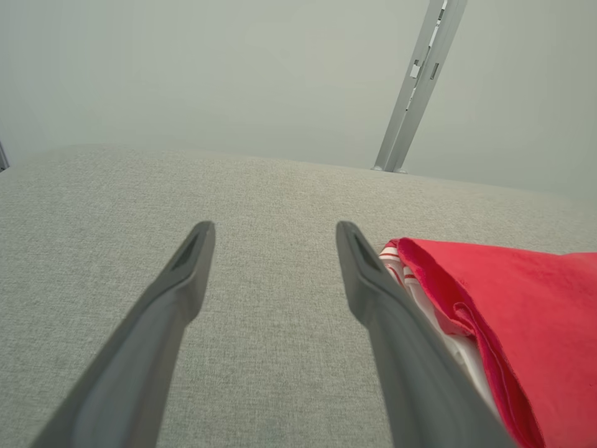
**Estimate the distance from the camera to the spot at (144, 60). [millimeters] No need to be exact.**
607 mm.

**Guess how far the spot at (458, 316) is from the lens. [millimeters] No need to be exact.**
207 mm.

**What is the true 3D distance from the spot at (98, 312) to the spot at (157, 315) in millimeters? No need to be exact.**
167 mm.

**farther from camera: the spot at (186, 97) than the spot at (401, 151)? Yes or no?**
No.

**If I'm looking through this camera, how far away is the spot at (98, 312) in millimeters? No need to be exact.**
194 mm.

